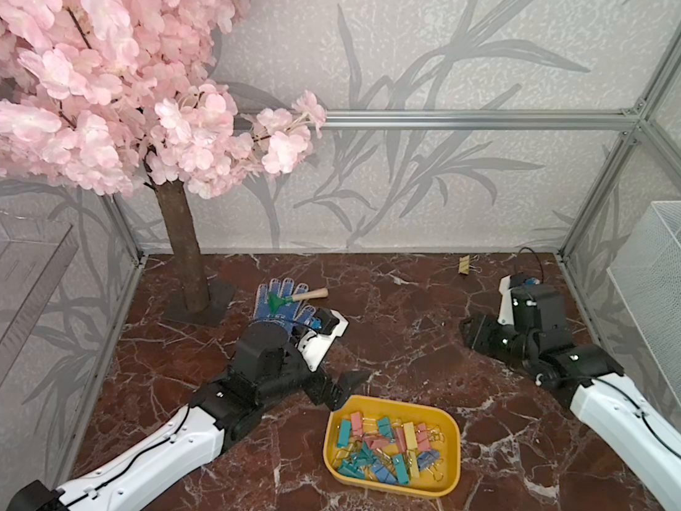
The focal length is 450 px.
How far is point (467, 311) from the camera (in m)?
1.11
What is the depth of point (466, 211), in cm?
118.6
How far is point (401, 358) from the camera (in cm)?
102.6
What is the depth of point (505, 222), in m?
1.22
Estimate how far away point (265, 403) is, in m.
0.65
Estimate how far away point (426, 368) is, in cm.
100.9
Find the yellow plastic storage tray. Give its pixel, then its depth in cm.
(404, 445), 87.3 cm
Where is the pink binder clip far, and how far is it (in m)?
(423, 429), 0.884 m
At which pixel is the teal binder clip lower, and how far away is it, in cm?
(344, 432), 88.9 cm
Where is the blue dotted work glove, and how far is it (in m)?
(296, 309), 1.111 m
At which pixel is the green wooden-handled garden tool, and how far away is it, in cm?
(276, 301), 112.0 cm
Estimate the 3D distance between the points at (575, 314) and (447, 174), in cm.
46.0
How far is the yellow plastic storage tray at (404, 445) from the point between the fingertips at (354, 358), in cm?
23.1
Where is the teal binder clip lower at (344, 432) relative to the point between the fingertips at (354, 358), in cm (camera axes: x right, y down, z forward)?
-1.2, 16.1, 11.7
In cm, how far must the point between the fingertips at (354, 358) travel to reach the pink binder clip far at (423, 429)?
23.6
